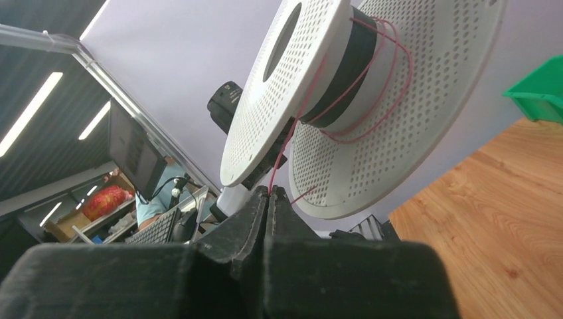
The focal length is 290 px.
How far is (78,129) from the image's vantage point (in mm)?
3413

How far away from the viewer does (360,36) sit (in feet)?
0.544

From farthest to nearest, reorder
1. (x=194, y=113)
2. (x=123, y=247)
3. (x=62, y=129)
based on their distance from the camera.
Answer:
(x=62, y=129) > (x=194, y=113) > (x=123, y=247)

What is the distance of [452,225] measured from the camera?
544mm

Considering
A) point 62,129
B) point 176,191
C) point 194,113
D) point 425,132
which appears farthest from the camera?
point 62,129

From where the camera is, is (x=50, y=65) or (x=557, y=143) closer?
(x=557, y=143)

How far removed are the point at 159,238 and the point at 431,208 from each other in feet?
2.317

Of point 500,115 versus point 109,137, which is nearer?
point 500,115

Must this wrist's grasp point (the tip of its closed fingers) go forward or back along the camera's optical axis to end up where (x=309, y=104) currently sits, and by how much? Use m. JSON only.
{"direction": "forward", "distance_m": 0.030}

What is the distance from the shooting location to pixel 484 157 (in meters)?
0.635

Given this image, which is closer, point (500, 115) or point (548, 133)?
point (548, 133)

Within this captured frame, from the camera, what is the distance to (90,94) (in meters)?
3.105

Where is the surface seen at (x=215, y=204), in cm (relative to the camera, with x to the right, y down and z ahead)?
(-14.4, 10.6, 64.9)

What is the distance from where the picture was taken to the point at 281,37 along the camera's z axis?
0.209 meters

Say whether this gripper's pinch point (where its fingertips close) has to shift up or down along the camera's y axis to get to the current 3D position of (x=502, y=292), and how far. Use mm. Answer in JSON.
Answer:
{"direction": "down", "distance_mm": 163}

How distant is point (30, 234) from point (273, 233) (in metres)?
4.610

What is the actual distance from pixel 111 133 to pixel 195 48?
0.331 m

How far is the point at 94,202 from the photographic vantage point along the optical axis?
3.546m

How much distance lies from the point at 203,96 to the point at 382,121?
2.252ft

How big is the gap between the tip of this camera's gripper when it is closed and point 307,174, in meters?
0.078

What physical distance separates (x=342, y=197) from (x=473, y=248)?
43.3cm

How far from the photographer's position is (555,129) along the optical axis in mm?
545

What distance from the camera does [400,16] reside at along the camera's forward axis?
0.175 meters

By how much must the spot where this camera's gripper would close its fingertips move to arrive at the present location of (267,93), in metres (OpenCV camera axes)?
(0.000, -0.055, 0.015)

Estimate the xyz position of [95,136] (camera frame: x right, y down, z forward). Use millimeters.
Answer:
(-2446, -284, 3770)

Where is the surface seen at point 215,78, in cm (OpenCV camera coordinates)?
(-16.9, -21.3, 76.0)

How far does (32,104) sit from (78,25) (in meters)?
1.099
